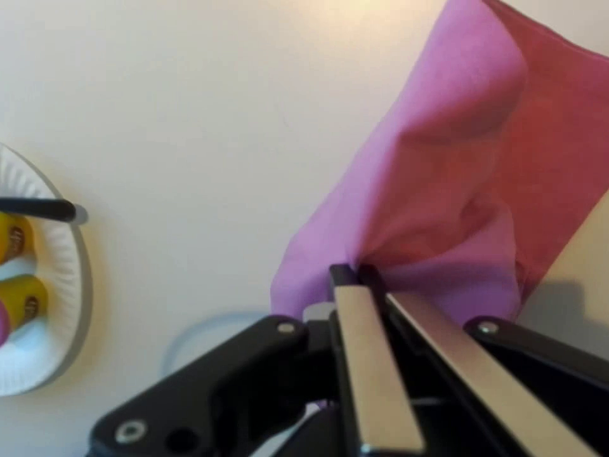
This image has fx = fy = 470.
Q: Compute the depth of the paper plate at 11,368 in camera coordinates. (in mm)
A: 374 mm.
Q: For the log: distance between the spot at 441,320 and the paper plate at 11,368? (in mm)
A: 389 mm.
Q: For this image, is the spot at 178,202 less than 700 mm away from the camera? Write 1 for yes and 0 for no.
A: 1
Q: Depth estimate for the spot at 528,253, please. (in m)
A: 0.278 m.
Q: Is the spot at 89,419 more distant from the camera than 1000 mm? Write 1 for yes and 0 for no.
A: 0
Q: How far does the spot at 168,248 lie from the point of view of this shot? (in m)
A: 0.339 m.
